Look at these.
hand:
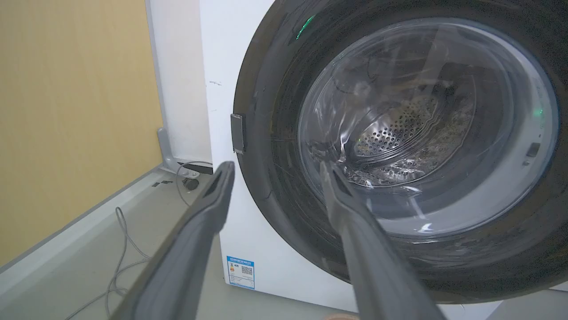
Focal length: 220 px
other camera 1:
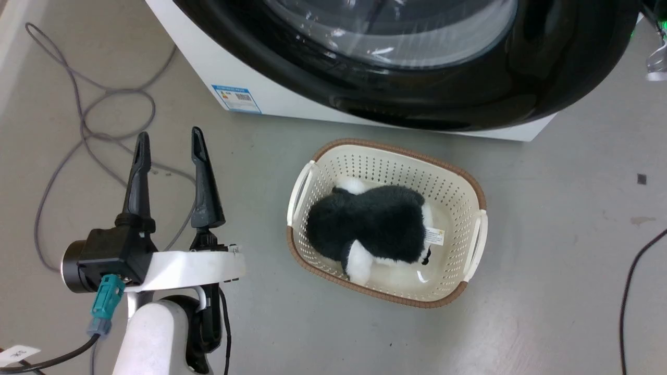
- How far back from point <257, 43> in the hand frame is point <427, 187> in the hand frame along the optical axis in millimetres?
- about 99 mm
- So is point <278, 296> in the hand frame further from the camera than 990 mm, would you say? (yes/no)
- no
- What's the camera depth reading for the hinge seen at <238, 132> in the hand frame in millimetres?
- about 322 mm
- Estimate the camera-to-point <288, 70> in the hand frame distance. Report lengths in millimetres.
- about 294 mm
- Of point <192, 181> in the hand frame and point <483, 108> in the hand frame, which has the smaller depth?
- point <483, 108> in the hand frame
